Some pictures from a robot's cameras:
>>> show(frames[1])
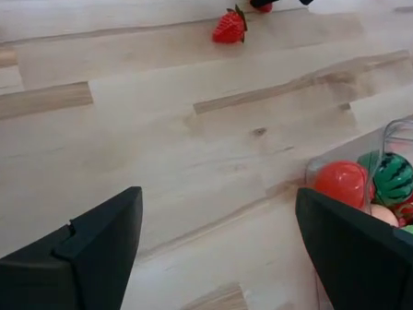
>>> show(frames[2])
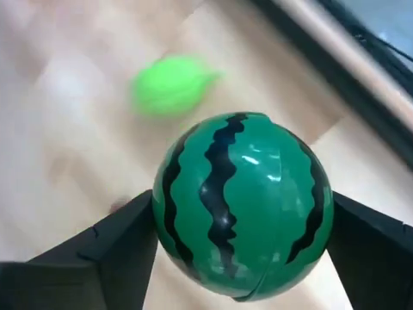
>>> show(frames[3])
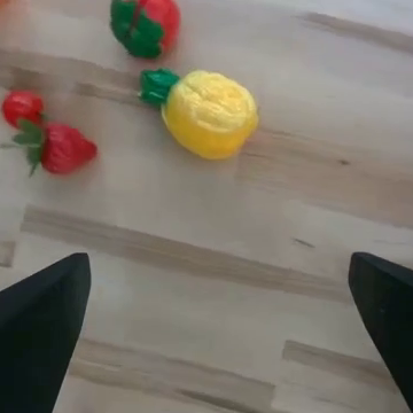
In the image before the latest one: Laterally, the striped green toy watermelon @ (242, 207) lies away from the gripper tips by 0.5 cm left.
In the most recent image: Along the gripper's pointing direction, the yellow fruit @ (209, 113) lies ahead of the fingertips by 11.6 cm.
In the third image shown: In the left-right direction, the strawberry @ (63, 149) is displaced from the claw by 9.0 cm left.
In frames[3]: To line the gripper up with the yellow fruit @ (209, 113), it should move 0.3 cm left and 3.1 cm up.
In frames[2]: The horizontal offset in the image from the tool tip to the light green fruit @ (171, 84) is 5.0 cm left.
